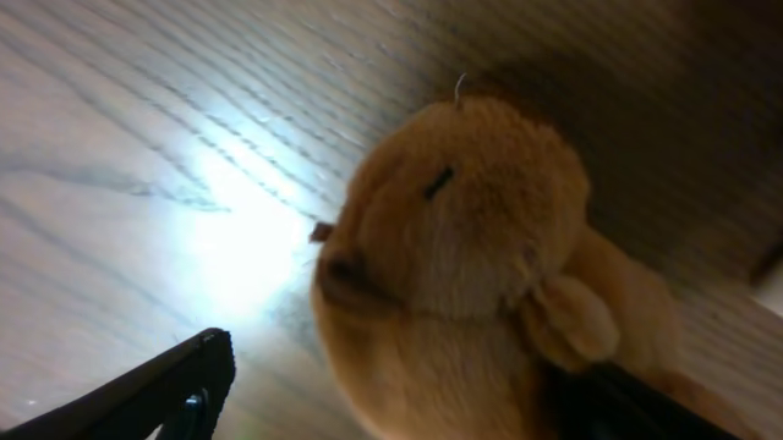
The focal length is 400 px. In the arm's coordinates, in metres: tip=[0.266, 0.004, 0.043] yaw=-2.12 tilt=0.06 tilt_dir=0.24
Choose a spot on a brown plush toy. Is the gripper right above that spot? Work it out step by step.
Brown plush toy: at (474, 289)
Spot straight below the gripper: (387, 363)
Error right in the picture: about 0.017 m
Error up in the picture: about 0.027 m
Picture right, in the arm's axes = (cos(yaw), sin(yaw)) = (cos(-2.12), sin(-2.12)) = (-0.522, -0.853)
Picture up, in the arm's axes = (-sin(yaw), cos(yaw)) = (0.853, -0.522)
Move = error right * picture right + error up * picture up = 0.017 * (-0.522, -0.853) + 0.027 * (0.853, -0.522) = (0.014, -0.029) m
Goal = tip + move = (0.266, 0.004) + (0.014, -0.029) = (0.280, -0.025) m
Length of the move = sqrt(0.014^2 + (-0.029)^2) = 0.032 m
Lined up (within 0.02 m)? 0.032 >= 0.02, so no
